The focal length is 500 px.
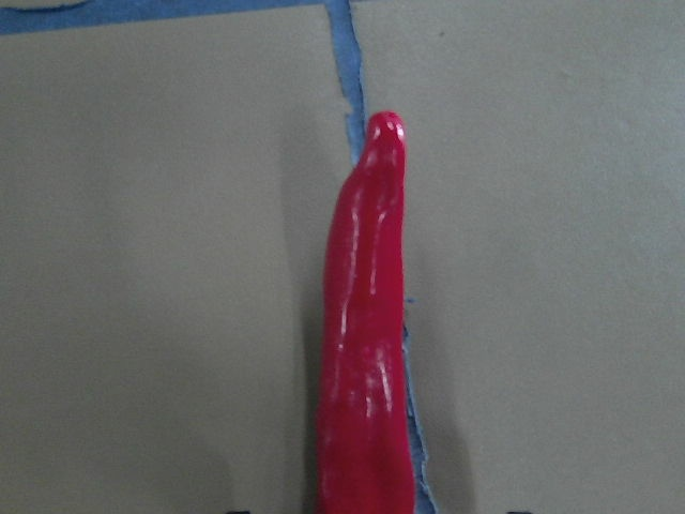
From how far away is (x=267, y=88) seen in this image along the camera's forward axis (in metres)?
0.173

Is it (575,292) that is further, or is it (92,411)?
(575,292)

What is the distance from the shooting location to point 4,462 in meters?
0.151

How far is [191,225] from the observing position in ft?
0.541

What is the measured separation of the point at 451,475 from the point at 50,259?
0.483 feet

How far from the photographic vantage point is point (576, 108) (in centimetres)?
18.4

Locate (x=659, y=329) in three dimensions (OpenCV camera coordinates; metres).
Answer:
(0.113, 0.025, 0.177)

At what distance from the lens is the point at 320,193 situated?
170 millimetres

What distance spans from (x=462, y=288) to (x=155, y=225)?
0.105 metres

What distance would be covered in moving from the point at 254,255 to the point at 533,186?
10.2 cm

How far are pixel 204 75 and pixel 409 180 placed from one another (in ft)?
0.260

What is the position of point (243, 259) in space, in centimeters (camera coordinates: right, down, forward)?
(-3.3, 0.0, 16.5)

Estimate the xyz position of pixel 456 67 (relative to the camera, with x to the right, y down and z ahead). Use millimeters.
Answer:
(41, -70, 181)

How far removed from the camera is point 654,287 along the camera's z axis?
0.178 metres

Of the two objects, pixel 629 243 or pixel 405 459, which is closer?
pixel 405 459

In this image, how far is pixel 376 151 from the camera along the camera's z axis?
0.136 m

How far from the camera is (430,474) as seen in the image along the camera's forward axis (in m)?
0.162

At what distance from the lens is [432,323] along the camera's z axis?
0.554ft

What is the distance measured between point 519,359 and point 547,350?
0.011 meters
